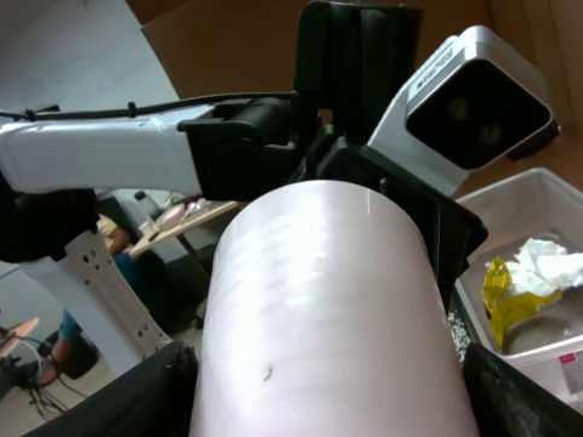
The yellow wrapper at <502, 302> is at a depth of 18.0 inches.
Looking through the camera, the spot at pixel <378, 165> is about 6.5 inches away.
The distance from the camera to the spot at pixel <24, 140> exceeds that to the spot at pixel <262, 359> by 9.6 inches.
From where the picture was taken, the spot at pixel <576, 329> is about 16.4 inches away.
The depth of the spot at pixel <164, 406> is 3.2 inches.
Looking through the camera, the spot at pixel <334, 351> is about 2.8 inches away.
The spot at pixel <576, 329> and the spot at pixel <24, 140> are 22.3 inches apart.
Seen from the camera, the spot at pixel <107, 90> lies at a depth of 96.0 inches.
